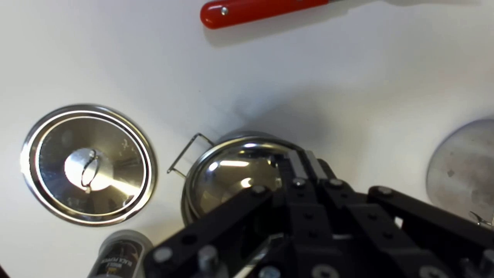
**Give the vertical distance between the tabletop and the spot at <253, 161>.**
It's 1.3 inches up.

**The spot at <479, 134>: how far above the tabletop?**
It's 0.7 inches up.

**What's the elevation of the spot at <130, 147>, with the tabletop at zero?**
It's 0.0 inches up.

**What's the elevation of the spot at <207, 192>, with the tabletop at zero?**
Its height is 1.3 inches.

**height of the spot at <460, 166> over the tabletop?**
Its height is 1.1 inches.

